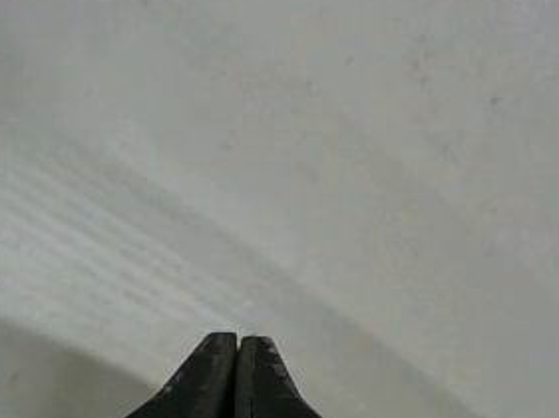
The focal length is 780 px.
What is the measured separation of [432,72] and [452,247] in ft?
0.220

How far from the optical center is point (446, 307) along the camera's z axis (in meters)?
0.300

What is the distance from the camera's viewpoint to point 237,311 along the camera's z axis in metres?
0.247

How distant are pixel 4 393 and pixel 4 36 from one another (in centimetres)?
9.6

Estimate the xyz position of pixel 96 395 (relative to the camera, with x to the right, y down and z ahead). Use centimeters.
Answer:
(-5.3, 5.4, 22.0)

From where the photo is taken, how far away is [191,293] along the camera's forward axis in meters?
0.238

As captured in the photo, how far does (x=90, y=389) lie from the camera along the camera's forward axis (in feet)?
0.717

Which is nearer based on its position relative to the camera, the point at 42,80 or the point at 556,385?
the point at 42,80

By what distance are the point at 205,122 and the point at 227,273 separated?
0.156ft

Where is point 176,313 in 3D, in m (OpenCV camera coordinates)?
(-0.032, 0.032, 0.235)

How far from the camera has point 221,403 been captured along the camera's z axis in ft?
0.356

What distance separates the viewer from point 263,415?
0.324ft

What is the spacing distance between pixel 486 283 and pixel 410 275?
0.136ft

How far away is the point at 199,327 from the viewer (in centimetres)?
23.9

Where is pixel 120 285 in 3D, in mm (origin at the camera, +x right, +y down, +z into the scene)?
(-47, 23, 225)

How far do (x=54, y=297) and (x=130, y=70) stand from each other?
0.069m

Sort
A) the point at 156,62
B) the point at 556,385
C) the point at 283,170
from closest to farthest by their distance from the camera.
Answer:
the point at 156,62 → the point at 283,170 → the point at 556,385

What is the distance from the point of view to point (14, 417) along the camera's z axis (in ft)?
0.677

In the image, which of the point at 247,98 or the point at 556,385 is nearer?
the point at 247,98

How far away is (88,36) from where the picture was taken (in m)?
0.222

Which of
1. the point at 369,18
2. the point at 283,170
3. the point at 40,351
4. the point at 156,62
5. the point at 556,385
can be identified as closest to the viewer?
the point at 40,351

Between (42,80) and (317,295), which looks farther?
(317,295)

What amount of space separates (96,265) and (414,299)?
4.94 inches
